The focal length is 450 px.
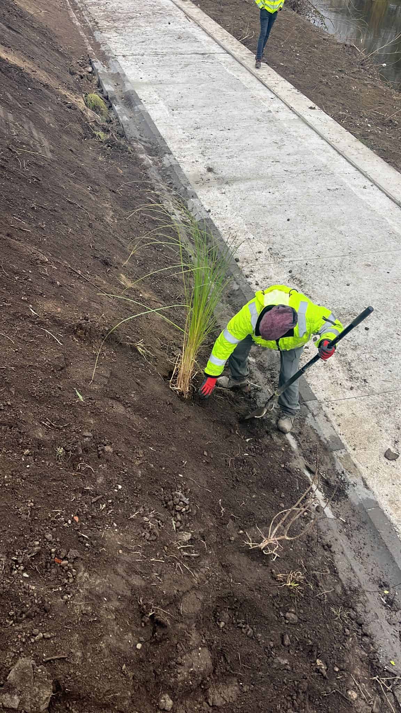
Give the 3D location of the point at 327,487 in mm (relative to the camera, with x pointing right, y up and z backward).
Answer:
(897, -929, -3197)

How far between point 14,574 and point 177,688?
867 millimetres

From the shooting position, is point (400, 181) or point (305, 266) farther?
point (400, 181)

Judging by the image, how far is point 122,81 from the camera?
808cm

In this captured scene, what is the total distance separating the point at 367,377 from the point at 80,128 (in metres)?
5.07

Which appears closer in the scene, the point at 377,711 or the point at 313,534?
the point at 377,711

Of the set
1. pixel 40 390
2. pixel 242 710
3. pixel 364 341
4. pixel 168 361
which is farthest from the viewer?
pixel 364 341

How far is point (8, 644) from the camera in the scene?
1.72 m

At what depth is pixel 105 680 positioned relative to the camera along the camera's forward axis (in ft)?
5.91

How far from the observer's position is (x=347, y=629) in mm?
2506

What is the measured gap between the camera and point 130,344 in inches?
132

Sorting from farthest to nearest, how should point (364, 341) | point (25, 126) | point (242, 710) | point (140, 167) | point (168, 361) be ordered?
point (140, 167) > point (25, 126) > point (364, 341) > point (168, 361) > point (242, 710)

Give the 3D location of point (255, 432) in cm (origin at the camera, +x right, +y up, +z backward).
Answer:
(42, -57, -342)

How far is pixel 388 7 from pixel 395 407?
17.6 meters

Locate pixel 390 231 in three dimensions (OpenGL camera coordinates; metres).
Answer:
(2.30, 1.52, -5.50)

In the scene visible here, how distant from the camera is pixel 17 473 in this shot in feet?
7.25

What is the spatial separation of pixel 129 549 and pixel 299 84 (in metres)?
9.31

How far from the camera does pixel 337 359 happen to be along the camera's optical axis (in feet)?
13.2

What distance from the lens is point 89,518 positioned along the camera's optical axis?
2.23m

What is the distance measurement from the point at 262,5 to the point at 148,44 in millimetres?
2577

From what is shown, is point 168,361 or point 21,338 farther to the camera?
point 168,361

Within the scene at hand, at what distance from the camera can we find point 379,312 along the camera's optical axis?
447 cm

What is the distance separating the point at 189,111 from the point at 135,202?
2.95 metres
